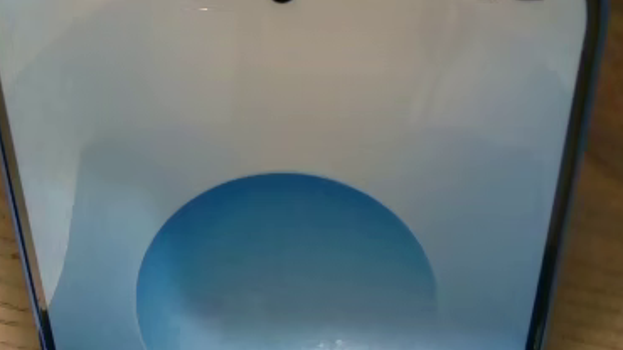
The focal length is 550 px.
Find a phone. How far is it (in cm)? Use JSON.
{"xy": [290, 105], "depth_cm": 6.8}
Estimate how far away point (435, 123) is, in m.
0.069
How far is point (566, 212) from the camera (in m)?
0.074
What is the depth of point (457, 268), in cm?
7.6
